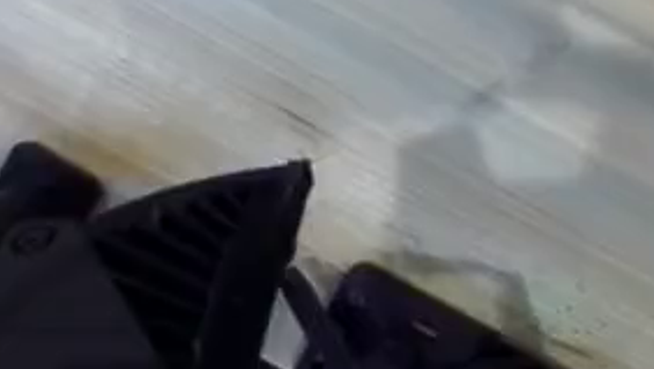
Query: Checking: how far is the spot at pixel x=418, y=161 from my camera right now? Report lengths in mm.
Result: 405 mm
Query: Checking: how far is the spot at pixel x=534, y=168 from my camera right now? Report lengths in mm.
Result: 392 mm
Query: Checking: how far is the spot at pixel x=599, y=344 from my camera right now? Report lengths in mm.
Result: 402 mm
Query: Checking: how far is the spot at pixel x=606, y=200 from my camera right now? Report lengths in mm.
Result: 387 mm
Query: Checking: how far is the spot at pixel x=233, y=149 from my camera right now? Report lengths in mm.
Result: 425 mm
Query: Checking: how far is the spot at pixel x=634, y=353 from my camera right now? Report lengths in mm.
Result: 399 mm
